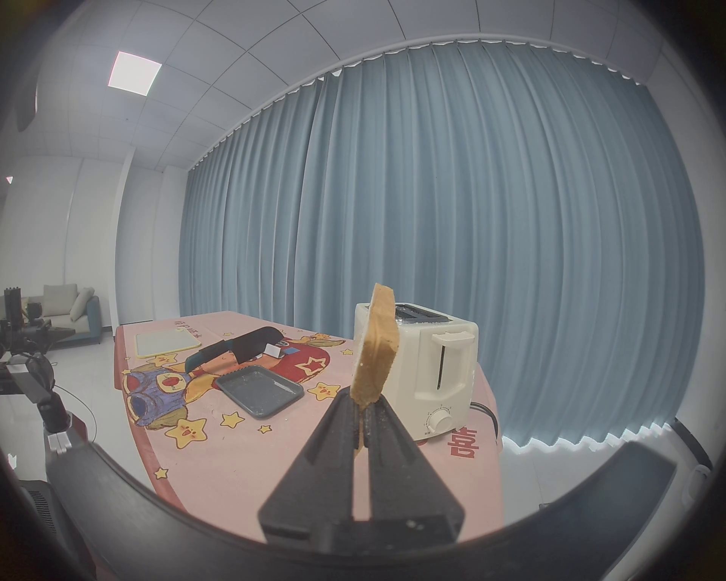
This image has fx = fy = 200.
Input: Which lies at the greater depth: the toaster near [416, 355] or point [311, 357]?
Options: the toaster near [416, 355] | point [311, 357]
Output: point [311, 357]
Input: From where this photo was taken, how far away is point [203, 238]?
Options: 445.6 cm | 101.2 cm | 212.3 cm
Output: 212.3 cm
Input: what is distance of point [319, 129] to the camera
Options: 37.0 cm | 121.9 cm | 67.2 cm
Output: 121.9 cm
Input: For this image, is point [295, 196] less than 300 cm away from the camera?
Options: No | Yes
Output: Yes
